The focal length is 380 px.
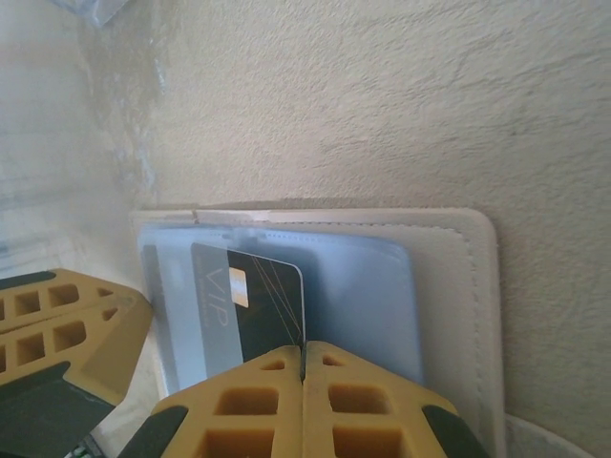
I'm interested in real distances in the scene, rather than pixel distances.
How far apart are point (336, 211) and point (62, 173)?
0.778 ft

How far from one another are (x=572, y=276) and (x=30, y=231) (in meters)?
0.465

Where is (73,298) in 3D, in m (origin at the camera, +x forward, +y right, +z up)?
(0.155, -0.096, -0.030)

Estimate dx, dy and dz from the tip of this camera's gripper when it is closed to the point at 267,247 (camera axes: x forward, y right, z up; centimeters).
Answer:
(1.2, -1.1, 2.8)

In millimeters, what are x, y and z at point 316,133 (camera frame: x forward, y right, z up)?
(90, 3, 22)

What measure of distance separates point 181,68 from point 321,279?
0.276ft

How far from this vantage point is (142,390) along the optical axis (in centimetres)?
24.7

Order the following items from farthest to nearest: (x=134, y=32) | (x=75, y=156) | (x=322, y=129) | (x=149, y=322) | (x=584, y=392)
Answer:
1. (x=75, y=156)
2. (x=149, y=322)
3. (x=134, y=32)
4. (x=322, y=129)
5. (x=584, y=392)

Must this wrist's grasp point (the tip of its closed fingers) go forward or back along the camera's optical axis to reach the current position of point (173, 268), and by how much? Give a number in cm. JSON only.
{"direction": "forward", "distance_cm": 5.3}

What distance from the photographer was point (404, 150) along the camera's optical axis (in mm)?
75

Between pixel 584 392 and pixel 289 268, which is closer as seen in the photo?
pixel 584 392

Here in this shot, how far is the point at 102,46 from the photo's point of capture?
16.0 cm

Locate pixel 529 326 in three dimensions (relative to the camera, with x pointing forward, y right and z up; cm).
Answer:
(6.7, 4.0, -1.8)

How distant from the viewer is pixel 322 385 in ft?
0.231

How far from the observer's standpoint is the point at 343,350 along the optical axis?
8.6 centimetres

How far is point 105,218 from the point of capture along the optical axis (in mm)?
213

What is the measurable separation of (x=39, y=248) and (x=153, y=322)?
0.287m

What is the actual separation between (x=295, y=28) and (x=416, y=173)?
1.76 inches

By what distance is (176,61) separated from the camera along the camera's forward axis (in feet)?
0.408

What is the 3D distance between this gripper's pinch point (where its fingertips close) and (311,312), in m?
0.012

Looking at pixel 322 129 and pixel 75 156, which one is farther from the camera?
pixel 75 156

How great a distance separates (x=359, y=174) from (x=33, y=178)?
337 mm

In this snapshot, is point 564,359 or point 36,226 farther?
point 36,226

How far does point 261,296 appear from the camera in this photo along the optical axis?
105 mm

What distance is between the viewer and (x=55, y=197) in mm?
281

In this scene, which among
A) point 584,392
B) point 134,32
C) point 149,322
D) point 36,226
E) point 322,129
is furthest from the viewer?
point 36,226

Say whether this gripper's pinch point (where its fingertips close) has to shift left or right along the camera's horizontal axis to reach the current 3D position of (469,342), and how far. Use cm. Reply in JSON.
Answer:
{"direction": "right", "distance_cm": 3.3}
